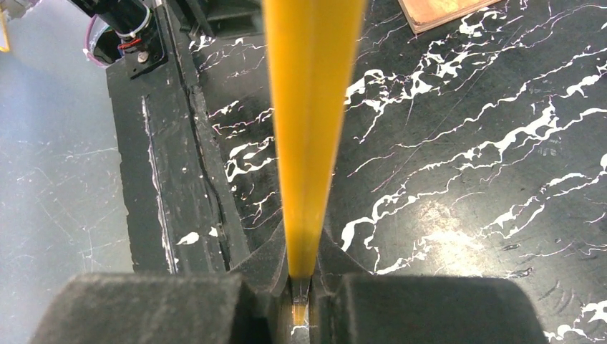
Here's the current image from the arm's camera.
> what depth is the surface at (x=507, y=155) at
28.6 centimeters.
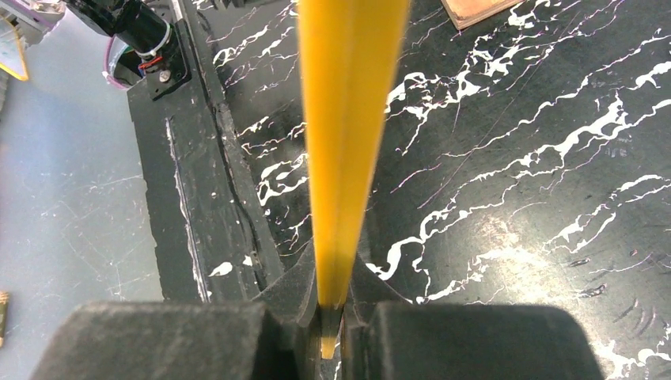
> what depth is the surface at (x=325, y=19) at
4.0 centimeters.
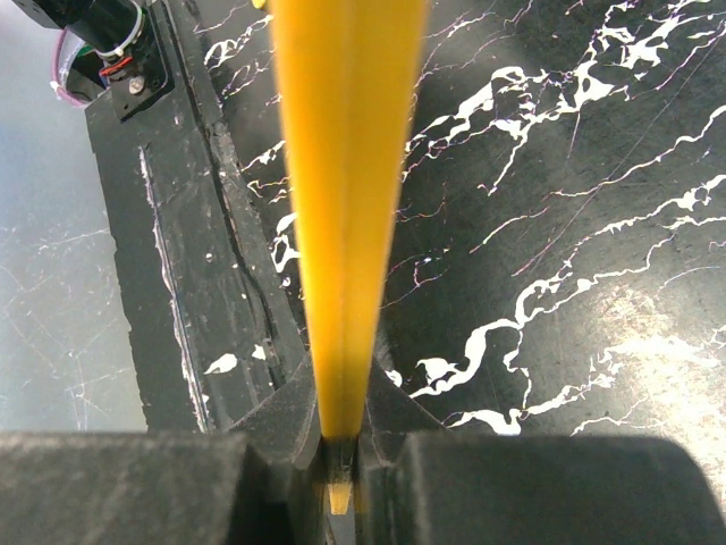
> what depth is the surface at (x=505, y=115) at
32.5 centimeters.
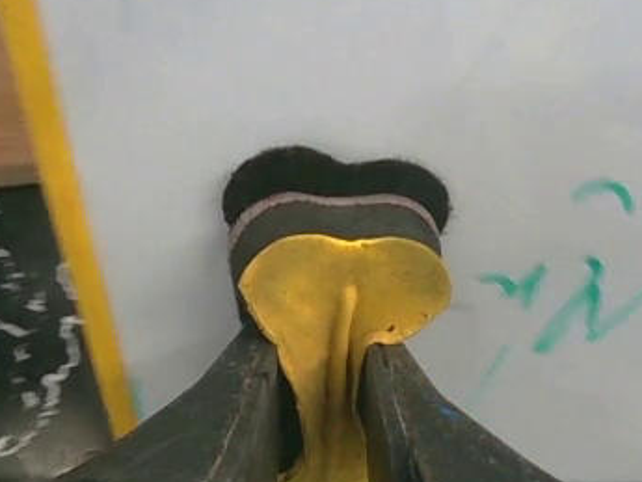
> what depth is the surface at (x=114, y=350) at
15.2 centimeters.
